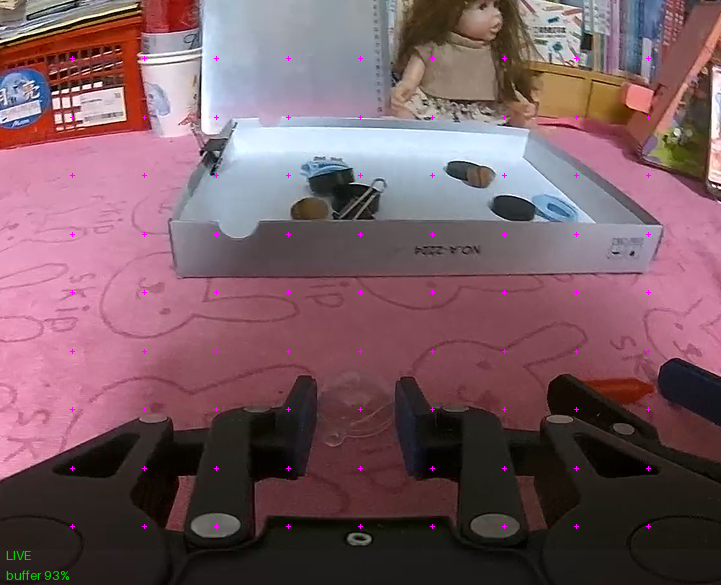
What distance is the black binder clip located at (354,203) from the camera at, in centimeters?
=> 29.9
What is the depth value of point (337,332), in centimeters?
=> 22.0
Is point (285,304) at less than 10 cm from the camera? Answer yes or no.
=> No.
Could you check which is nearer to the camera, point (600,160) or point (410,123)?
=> point (410,123)
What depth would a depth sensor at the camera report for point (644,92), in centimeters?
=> 50.3
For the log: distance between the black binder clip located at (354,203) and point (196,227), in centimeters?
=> 10.8
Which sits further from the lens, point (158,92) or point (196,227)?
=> point (158,92)
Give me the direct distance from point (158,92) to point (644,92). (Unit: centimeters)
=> 59.8
